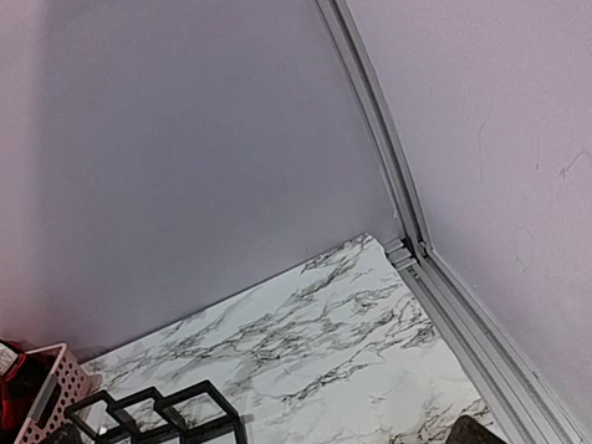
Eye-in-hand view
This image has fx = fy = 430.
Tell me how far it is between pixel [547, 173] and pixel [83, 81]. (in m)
approx. 0.502 metres
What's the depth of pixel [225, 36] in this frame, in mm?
approx. 480 millimetres
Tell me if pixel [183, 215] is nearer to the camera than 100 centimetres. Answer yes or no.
yes
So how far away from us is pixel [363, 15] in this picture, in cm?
approx. 43.3 centimetres
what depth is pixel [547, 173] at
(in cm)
approx. 24.8 centimetres
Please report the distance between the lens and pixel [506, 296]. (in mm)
approx. 404 millimetres
